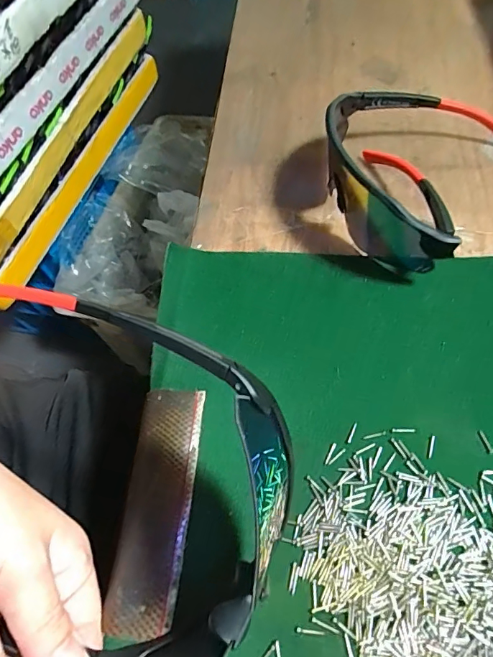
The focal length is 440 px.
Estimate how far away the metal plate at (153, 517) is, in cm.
22.7
